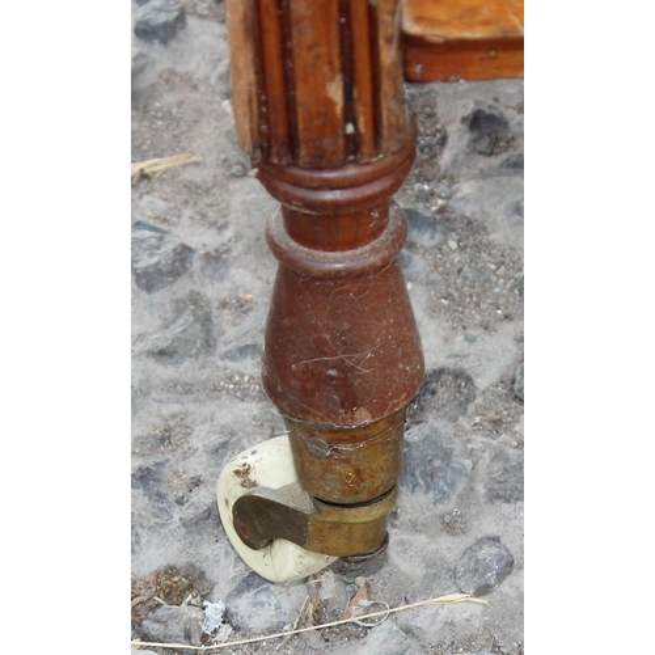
In this picture, how far from the camera is the white ceramic caster wheel at <273, 477> in centimetres?

Approximately 60.3 centimetres

The caster bracket at <312, 522> from the dry grass stem at <322, 625>, distance in centimetres?

Approximately 5.8 centimetres

What's the camera's distance to the dry grass stem at <322, 625> in centimetres?

Approximately 61.1 centimetres

How much farther away does the surface at <398, 520> sit than the surface at <263, 109> in centimetres?

Approximately 16.8 centimetres

Can you tell how far the caster bracket at <312, 522> is from the camera in centimetres?

Approximately 57.3 centimetres

whats closer to the camera the surface at <244, 363> or the surface at <497, 51>

The surface at <497, 51>

